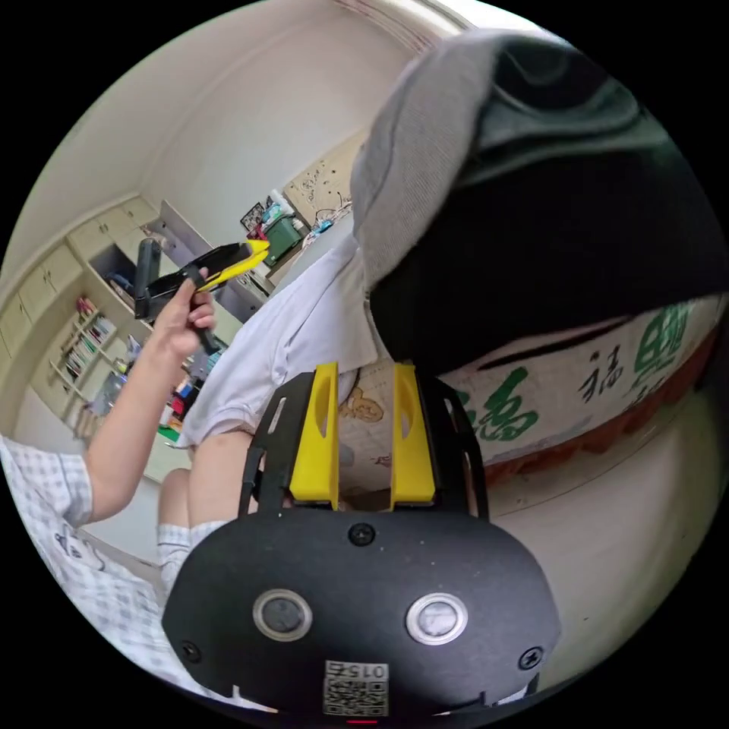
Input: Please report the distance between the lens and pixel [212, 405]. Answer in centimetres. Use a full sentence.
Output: Pixel [212, 405] is at a depth of 37.9 cm.
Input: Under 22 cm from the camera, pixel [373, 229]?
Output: Yes.
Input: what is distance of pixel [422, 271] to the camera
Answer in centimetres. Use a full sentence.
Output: Pixel [422, 271] is at a depth of 11.8 cm.
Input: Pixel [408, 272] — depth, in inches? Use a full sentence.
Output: Pixel [408, 272] is at a depth of 5.0 in.
